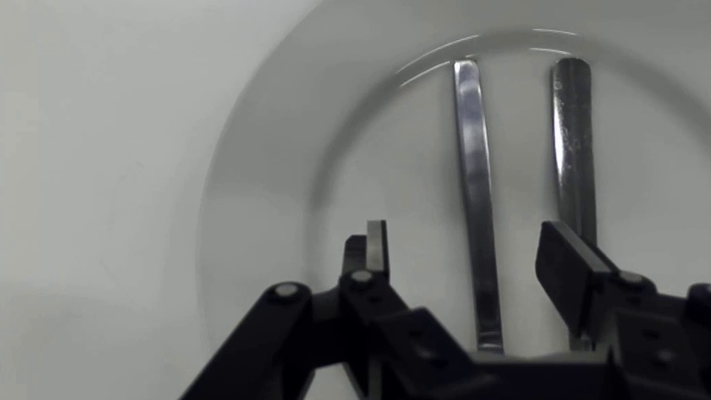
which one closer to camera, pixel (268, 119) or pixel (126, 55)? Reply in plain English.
Comparing how far pixel (268, 119) and pixel (126, 55) are from the camera, the nearer is pixel (268, 119).
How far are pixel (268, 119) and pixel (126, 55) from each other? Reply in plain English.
Measured point to point, pixel (268, 119) and pixel (126, 55) are 89 mm apart.
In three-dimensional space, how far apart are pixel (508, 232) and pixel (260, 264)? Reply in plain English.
Measured point to point, pixel (508, 232) and pixel (260, 264) are 101 mm apart.
